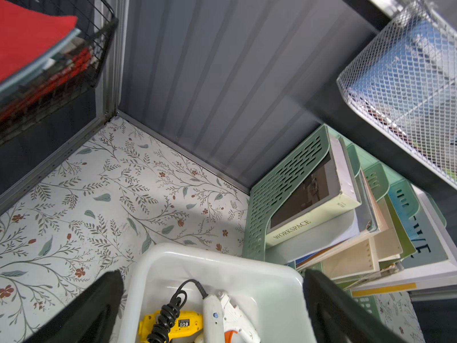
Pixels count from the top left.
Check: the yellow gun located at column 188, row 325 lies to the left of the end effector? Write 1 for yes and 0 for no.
1
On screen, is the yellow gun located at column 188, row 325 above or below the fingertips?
below
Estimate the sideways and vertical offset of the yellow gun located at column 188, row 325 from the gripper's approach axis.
left: 3.7 cm, then down: 28.0 cm
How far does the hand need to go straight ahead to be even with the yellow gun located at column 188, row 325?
11.9 cm
